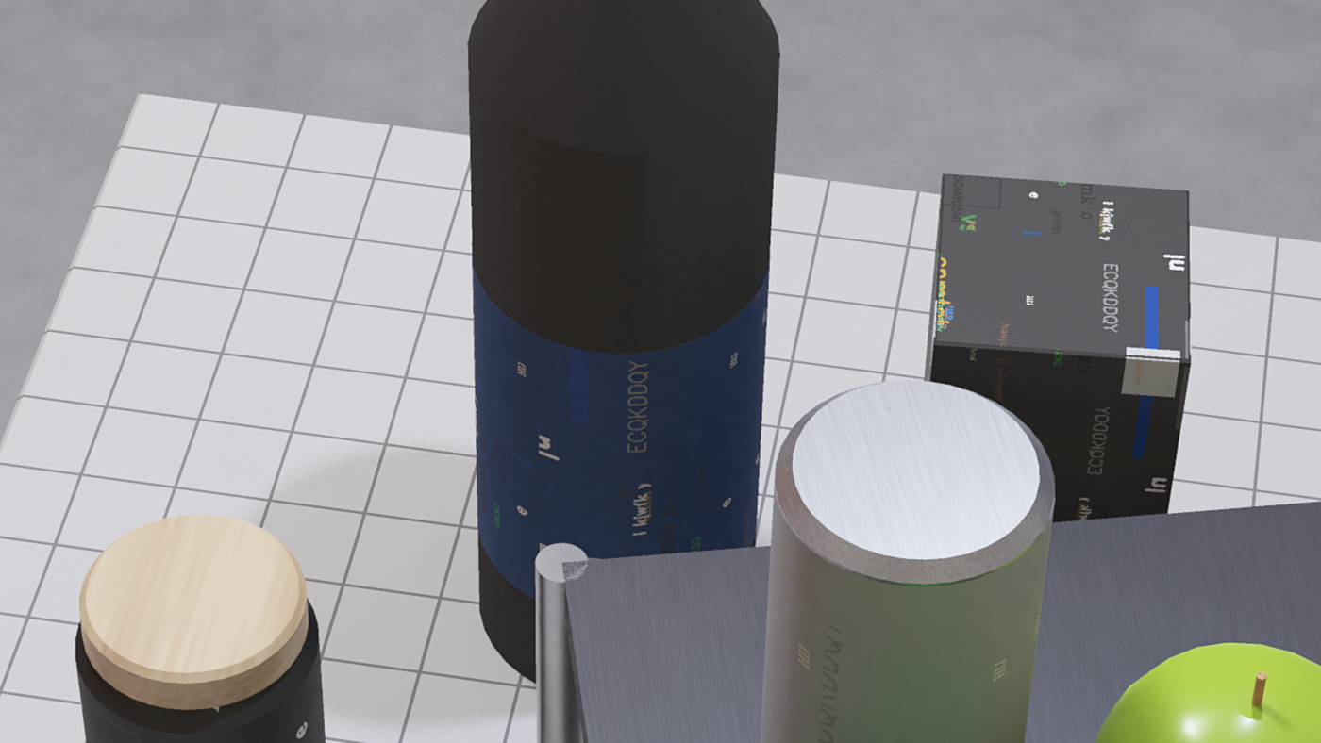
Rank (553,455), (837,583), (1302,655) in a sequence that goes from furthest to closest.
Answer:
1. (553,455)
2. (1302,655)
3. (837,583)

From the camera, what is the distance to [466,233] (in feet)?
4.71

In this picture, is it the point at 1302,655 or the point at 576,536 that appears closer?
the point at 1302,655

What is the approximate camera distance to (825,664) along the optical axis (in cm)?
97.0

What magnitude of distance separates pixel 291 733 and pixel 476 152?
172mm

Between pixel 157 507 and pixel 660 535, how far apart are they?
197 mm

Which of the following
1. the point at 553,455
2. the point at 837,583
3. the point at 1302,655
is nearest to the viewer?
the point at 837,583

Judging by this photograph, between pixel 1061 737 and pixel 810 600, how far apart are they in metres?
0.13

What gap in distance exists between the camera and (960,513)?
0.95 meters

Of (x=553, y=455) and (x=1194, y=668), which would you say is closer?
(x=1194, y=668)

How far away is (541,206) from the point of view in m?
1.14

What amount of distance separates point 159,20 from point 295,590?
1.44 metres

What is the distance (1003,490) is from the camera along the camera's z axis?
95.5 cm

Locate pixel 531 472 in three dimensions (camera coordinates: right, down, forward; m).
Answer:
(-0.038, 0.030, 1.223)

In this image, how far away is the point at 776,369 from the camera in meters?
1.39

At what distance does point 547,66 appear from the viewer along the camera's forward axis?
112.0cm

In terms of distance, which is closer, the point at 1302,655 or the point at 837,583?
the point at 837,583

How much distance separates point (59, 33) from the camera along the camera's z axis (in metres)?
2.52

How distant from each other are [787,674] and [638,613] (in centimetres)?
10.9

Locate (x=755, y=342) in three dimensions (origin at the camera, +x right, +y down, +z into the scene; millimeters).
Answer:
(28, -8, 1208)

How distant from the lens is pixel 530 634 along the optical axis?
127.5 centimetres

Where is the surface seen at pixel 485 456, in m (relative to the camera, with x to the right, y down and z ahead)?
(-0.053, 0.026, 1.244)

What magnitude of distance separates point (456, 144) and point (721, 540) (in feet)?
0.89
